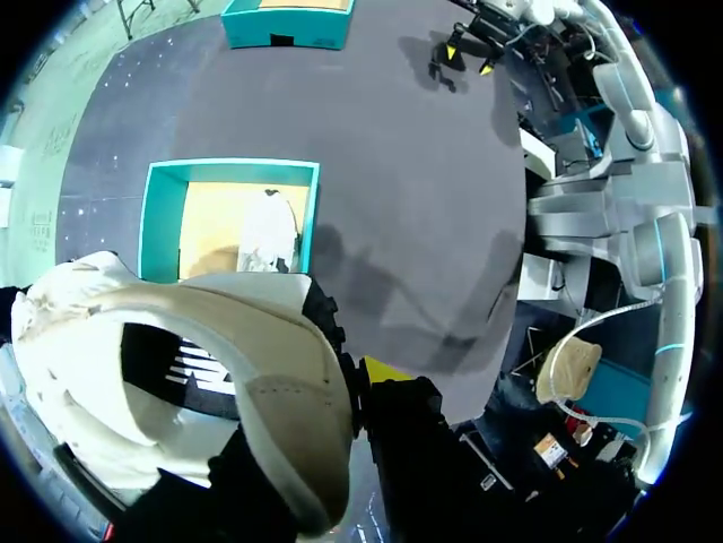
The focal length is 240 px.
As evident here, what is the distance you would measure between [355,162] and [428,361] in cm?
50.9

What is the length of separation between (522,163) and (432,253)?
0.469 meters

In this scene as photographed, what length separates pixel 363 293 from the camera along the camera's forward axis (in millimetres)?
508

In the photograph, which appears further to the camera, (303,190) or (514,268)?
(514,268)

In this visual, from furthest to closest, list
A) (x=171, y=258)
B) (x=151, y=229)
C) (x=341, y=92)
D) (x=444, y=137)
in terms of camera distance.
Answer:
(x=444, y=137) > (x=341, y=92) > (x=171, y=258) > (x=151, y=229)

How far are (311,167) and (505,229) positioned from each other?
0.548m

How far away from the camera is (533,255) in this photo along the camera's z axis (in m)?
0.885

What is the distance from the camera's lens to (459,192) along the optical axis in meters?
0.528

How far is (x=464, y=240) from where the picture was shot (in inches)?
21.44

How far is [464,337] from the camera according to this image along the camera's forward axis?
580 mm

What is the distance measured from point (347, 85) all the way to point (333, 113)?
9.5 cm

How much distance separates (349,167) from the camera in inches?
18.52

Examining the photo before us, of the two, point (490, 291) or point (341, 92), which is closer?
point (341, 92)

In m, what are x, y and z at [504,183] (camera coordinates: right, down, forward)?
(0.434, -0.249, 0.555)

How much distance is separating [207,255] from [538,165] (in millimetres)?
1384

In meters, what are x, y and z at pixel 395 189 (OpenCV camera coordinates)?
(0.093, -0.177, 0.496)

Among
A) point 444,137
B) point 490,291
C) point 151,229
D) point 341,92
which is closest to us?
point 151,229

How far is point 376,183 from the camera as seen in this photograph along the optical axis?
1.594ft

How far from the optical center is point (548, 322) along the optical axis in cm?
169.9

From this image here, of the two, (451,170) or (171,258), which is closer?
(171,258)

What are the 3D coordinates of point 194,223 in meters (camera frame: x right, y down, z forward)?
(-0.328, -0.098, 0.411)

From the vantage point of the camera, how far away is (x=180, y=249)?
0.410 meters

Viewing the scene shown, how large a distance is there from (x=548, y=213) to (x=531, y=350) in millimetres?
1434
